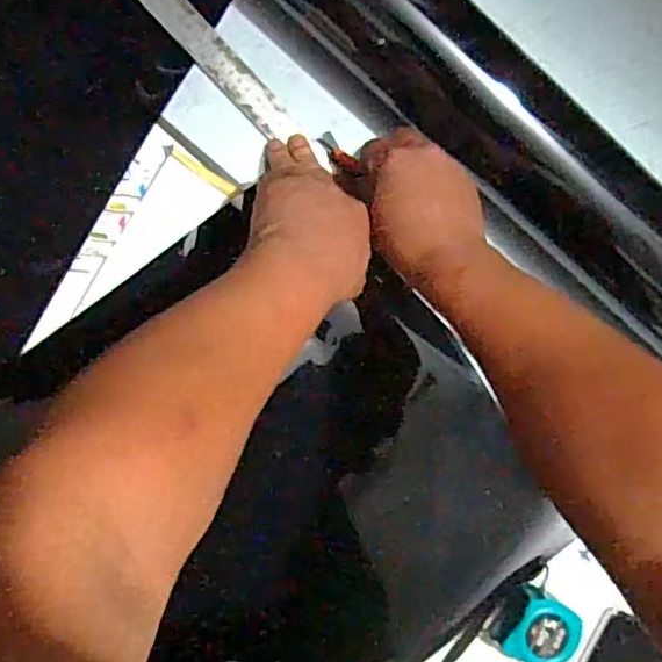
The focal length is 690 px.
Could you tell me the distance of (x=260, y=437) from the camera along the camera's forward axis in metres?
0.616

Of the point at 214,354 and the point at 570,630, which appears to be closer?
the point at 214,354

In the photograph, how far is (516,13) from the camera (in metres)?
0.623

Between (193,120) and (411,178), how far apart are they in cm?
19.8

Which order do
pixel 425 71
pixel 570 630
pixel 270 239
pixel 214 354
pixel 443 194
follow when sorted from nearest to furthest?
pixel 214 354, pixel 270 239, pixel 443 194, pixel 425 71, pixel 570 630

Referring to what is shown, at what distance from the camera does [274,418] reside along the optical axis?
2.044 feet

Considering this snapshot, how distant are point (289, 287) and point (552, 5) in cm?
42.7

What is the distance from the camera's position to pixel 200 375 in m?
0.324

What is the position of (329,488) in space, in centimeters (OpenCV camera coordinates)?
(-0.3, 14.3, 63.9)

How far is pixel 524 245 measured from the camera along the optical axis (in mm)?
609

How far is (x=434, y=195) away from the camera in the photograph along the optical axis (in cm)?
48.6

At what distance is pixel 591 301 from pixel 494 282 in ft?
0.773

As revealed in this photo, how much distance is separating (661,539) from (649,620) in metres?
0.038

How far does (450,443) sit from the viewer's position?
66.4cm

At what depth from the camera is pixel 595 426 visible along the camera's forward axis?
14.21 inches

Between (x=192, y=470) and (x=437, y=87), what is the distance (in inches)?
15.31

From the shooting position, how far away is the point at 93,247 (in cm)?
54.3

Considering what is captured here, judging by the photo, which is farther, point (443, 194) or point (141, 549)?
point (443, 194)

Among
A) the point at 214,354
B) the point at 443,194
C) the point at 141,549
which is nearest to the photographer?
the point at 141,549

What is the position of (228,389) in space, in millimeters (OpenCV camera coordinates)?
(-51, 29, 339)

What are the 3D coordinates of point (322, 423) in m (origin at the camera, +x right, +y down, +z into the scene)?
(-0.009, 0.085, 0.641)

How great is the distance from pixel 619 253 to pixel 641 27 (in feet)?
0.779

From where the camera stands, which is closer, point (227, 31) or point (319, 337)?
point (227, 31)
